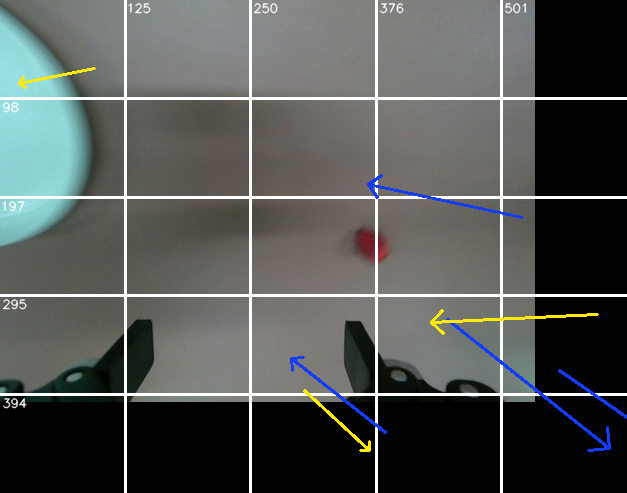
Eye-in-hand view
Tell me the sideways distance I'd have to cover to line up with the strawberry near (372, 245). Right: 4.6 in.
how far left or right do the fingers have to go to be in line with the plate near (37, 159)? Left: 6.9 in.
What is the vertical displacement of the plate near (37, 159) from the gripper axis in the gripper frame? Up: 3.5 in.
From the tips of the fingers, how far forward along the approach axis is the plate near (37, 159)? 4.0 in.
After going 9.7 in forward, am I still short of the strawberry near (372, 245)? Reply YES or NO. NO.
